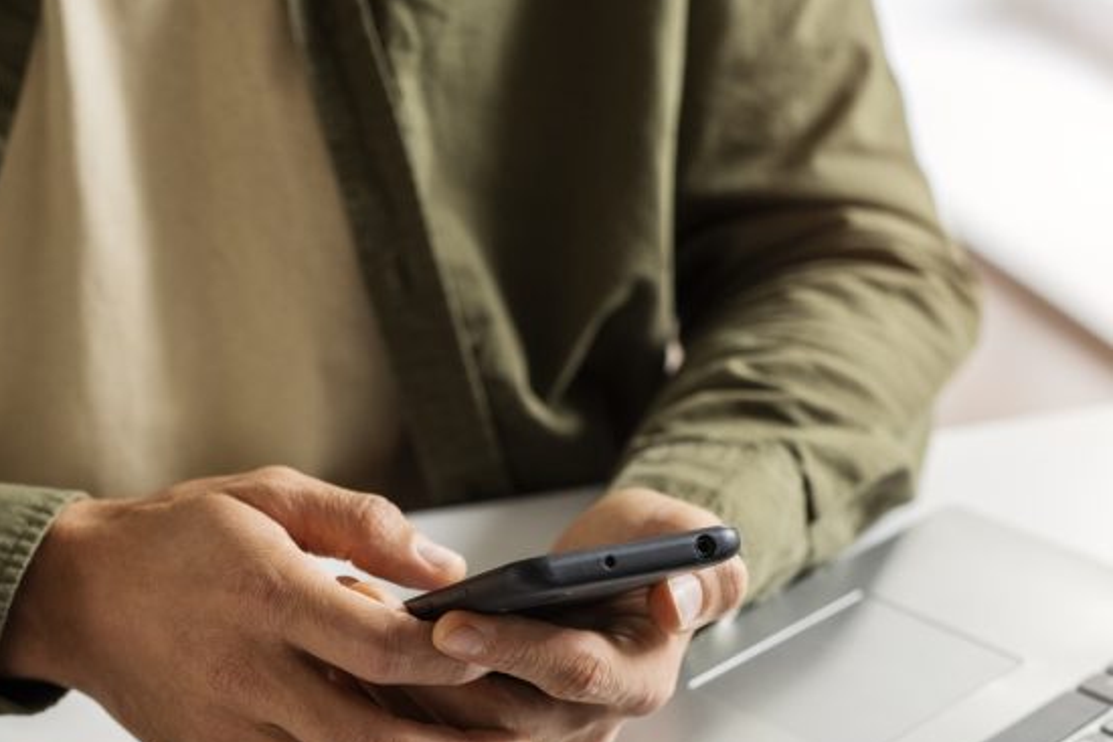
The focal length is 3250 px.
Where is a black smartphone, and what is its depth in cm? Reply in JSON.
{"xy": [577, 577], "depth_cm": 92.8}
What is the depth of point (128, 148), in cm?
124.4
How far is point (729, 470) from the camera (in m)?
1.167
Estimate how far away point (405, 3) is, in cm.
123.1
